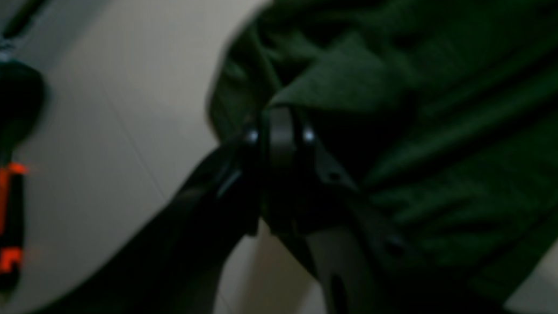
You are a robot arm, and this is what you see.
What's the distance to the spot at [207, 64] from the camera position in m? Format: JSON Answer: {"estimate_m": 0.288}
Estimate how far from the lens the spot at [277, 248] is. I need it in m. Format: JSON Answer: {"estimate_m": 0.223}
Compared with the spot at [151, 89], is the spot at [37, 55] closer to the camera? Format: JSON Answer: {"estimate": false}
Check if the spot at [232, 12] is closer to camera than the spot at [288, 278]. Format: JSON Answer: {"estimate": false}
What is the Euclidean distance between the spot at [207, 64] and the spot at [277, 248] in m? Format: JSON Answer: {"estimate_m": 0.187}
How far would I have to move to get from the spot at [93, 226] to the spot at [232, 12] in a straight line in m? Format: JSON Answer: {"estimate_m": 0.263}
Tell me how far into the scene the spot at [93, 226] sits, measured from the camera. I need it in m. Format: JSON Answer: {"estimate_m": 0.306}
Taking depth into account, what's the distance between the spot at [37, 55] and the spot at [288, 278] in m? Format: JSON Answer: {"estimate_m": 0.466}
